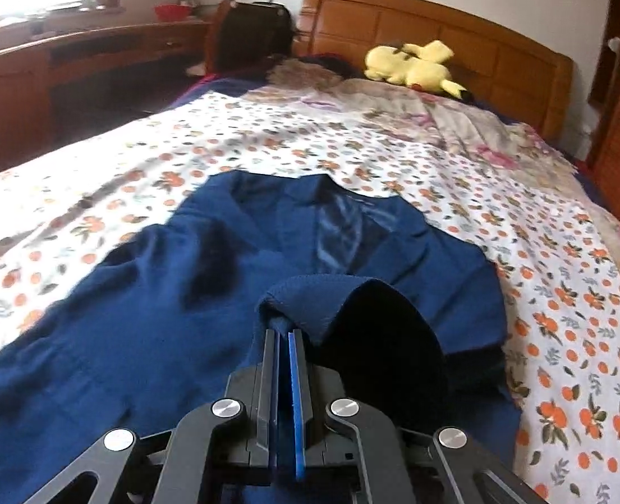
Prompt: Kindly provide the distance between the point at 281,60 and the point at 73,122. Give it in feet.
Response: 3.2 ft.

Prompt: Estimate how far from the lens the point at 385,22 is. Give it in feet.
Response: 4.7 ft.

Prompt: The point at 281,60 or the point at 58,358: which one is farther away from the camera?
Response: The point at 281,60.

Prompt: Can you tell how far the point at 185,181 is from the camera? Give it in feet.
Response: 1.8 ft.

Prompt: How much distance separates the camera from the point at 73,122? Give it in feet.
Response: 3.4 ft.

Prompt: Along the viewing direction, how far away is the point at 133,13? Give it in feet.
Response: 4.6 ft.

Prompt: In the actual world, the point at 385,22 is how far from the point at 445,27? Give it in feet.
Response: 1.0 ft.

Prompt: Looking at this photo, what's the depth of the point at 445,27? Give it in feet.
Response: 4.5 ft.

